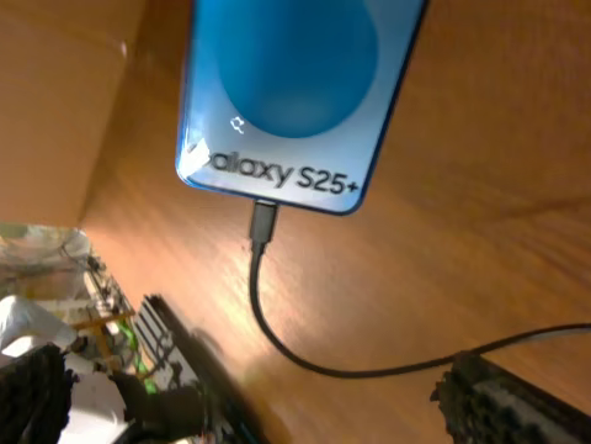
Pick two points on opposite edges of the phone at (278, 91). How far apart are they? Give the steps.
Actual size ≈ 7.4 cm
Edges: (185, 78), (392, 109)
Size in the image = √((392 - 185)² + (109 - 78)²) = 209 px
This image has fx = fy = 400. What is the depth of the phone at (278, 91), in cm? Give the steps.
Depth = focal length × actual size / size in the image = 400 × 7.4 / 209 = 14.2 cm
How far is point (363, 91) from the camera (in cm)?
13.7
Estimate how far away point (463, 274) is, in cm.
32.6
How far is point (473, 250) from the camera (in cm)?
32.3
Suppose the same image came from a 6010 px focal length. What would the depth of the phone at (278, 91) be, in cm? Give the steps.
Depth = focal length × actual size / size in the image = 6010 × 7.4 / 209 = 212.8 cm
